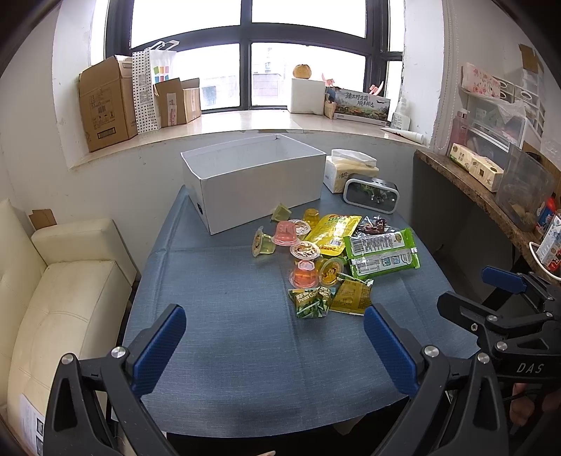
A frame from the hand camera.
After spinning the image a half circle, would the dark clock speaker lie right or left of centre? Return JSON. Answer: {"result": "left"}
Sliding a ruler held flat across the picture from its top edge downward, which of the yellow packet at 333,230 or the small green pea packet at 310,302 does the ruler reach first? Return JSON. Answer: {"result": "the yellow packet"}
